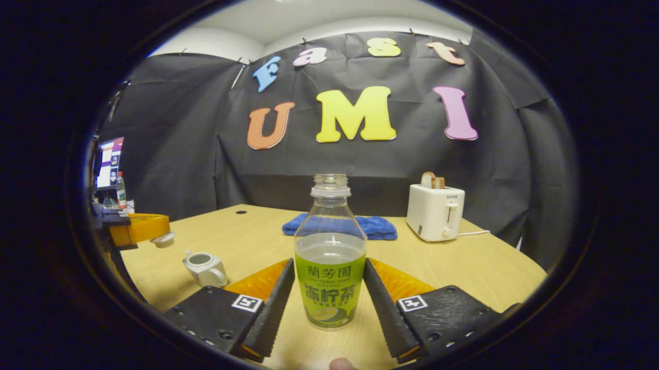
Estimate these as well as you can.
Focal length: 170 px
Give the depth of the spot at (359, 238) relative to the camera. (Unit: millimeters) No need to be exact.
~124mm
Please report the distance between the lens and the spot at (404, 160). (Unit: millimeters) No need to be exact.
~616mm
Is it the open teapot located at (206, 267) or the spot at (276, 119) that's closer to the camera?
the open teapot located at (206, 267)
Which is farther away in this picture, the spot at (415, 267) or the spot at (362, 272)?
the spot at (415, 267)
